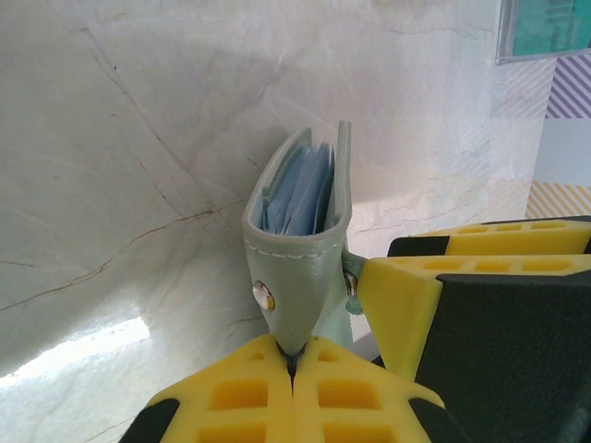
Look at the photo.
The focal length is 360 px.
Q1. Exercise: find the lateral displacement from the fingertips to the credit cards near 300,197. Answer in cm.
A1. About 0.2 cm to the right, I think.

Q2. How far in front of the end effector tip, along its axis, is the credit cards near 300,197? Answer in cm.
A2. Looks like 2.2 cm.

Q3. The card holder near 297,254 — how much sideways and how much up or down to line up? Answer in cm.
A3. Roughly 0.1 cm to the right and 3.7 cm up.

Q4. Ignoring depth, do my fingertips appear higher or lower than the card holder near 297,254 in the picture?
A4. In the picture, the fingertips appear lower than the card holder near 297,254.

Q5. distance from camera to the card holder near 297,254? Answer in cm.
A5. 6.8 cm from the camera.

